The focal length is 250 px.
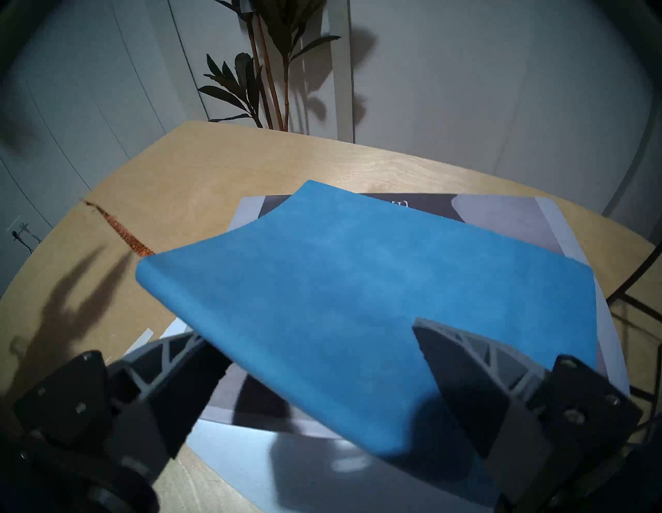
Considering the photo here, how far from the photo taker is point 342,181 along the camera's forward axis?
0.306 metres

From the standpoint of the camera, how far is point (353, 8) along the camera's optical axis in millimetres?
932

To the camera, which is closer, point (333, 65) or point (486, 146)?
point (333, 65)

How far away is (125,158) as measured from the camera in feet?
5.971

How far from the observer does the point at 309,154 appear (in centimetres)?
35.1

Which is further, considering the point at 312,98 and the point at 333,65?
the point at 312,98

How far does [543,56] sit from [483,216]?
3.474ft

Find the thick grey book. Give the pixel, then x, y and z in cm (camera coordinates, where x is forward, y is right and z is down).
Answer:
[501, 214], at (20.2, 15.0, -3.6)

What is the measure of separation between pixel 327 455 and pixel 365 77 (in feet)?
4.755

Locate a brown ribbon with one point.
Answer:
(119, 229)

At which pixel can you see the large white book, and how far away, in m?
[232,448], 0.136 m

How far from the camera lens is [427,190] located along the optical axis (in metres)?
0.281

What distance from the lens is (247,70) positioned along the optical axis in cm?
101.7

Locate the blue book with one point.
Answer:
(339, 286)

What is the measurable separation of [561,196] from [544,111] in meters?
0.372

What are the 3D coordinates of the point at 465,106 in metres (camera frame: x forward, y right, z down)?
(1.035, 0.627, -0.681)

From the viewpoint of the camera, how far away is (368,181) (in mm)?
300

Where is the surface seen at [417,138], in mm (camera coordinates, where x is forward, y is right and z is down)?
(1272, 473, -622)

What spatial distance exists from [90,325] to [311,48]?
118.0 centimetres

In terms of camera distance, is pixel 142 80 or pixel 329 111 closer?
pixel 329 111

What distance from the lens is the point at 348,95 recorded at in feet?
3.986
